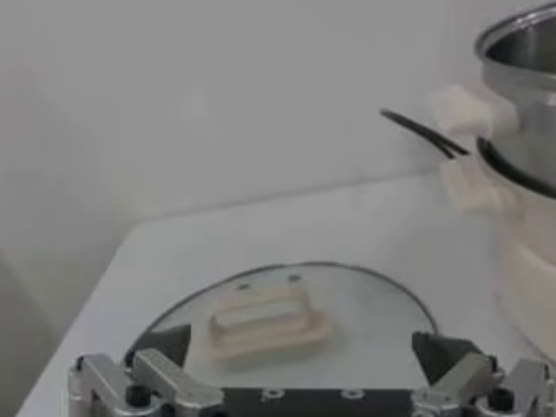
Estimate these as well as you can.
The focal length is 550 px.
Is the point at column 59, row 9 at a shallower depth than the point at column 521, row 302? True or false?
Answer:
False
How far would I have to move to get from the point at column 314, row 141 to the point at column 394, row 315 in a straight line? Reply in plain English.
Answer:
28.9 centimeters
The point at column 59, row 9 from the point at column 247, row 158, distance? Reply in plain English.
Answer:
28.8 centimeters
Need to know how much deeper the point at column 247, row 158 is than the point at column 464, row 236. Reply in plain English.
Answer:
My estimate is 15.1 centimeters.
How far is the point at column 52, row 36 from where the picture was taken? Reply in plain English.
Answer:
That's 66.6 centimeters.
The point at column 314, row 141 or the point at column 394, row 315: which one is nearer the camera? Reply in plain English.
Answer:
The point at column 394, row 315, it seems.
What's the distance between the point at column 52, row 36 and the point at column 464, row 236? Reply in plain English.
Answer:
Estimated: 53.3 centimeters.
